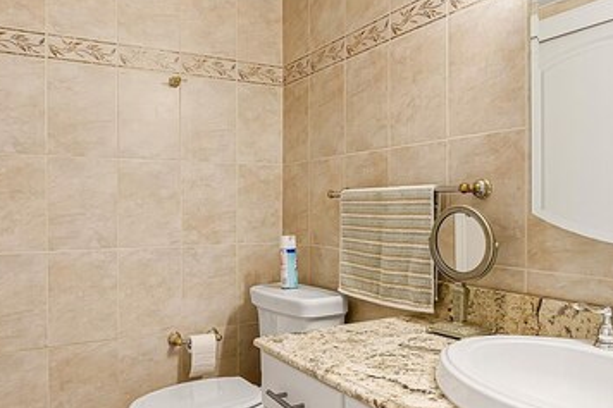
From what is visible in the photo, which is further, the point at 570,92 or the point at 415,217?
the point at 415,217

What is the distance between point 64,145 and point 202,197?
56 centimetres

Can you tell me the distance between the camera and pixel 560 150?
4.05 ft

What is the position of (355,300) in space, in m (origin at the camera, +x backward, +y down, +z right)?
(-1.96, 0.35, 0.18)

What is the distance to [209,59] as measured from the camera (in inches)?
88.0

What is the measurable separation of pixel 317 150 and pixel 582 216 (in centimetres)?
113

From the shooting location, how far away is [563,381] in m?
1.08

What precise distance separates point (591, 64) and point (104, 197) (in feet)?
5.41

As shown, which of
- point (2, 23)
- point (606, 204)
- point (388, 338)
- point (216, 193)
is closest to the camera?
point (606, 204)

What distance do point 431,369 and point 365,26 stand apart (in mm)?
1239

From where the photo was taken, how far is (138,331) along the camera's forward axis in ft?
6.83

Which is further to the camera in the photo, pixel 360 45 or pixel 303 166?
pixel 303 166

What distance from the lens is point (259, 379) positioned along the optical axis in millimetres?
2363

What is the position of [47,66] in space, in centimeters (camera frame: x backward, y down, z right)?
(-193, -50, -95)

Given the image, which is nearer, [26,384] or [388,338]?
[388,338]

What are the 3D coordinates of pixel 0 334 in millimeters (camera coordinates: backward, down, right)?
(-1854, 463, -1084)

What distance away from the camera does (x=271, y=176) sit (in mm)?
2365

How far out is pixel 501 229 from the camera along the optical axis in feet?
4.58

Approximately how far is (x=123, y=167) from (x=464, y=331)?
139 centimetres

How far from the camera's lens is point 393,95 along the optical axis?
1.75 metres

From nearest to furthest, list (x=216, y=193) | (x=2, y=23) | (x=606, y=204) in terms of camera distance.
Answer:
(x=606, y=204), (x=2, y=23), (x=216, y=193)

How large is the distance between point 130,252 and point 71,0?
0.97 metres

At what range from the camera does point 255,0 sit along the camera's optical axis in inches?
92.5
